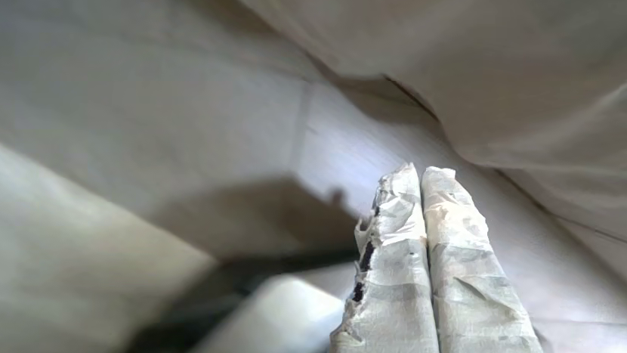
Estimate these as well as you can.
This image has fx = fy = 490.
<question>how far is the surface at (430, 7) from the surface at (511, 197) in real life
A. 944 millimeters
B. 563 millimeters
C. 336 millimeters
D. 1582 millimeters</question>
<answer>B</answer>
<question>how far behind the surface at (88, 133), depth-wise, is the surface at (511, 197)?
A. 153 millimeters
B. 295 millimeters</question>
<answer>A</answer>
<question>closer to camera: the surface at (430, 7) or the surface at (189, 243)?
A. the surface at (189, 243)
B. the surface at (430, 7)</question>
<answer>B</answer>
